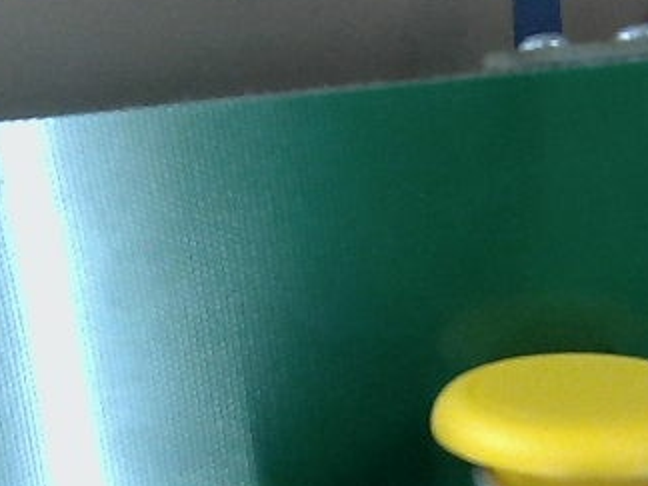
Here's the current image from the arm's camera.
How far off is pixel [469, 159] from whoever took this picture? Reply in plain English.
The camera sees pixel [469, 159] at a depth of 5.6 inches.
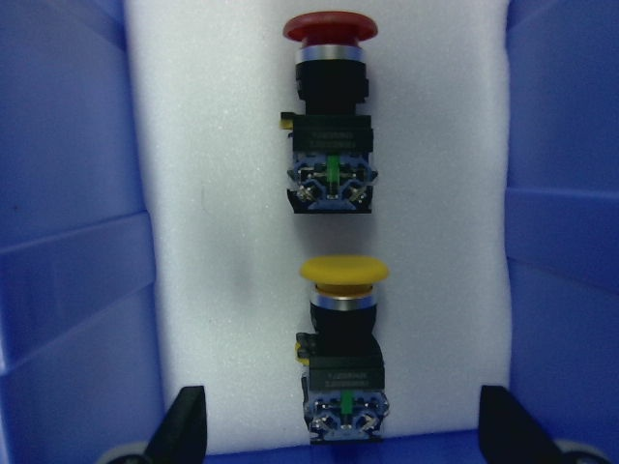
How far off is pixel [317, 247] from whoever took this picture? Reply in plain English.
The camera sees pixel [317, 247] at a depth of 8.4 inches.
